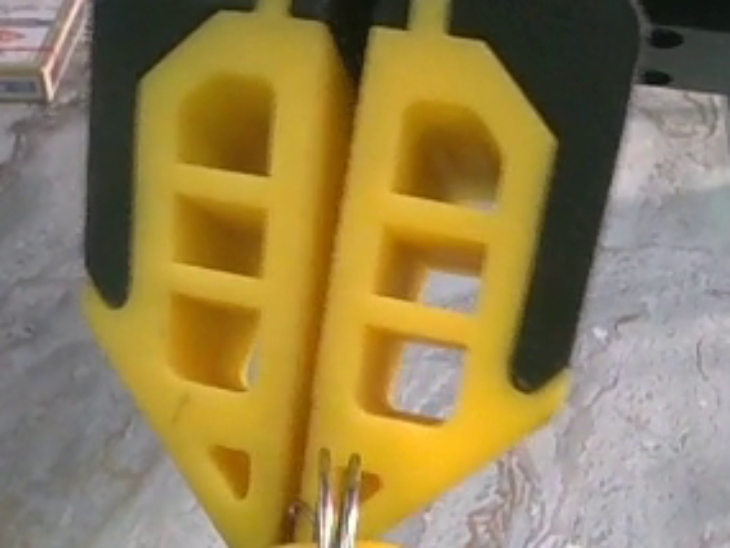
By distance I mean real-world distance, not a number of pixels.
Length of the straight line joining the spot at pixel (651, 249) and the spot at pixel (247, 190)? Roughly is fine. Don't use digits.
thirty-two centimetres
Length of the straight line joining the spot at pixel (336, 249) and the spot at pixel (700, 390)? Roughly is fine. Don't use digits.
twenty-seven centimetres
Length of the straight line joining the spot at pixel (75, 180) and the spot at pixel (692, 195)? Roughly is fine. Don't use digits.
twenty-six centimetres
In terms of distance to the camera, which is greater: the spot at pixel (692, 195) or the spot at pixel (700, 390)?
the spot at pixel (692, 195)
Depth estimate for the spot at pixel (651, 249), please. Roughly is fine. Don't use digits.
forty centimetres
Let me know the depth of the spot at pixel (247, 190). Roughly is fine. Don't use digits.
ten centimetres
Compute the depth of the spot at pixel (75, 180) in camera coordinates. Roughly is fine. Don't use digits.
forty-two centimetres
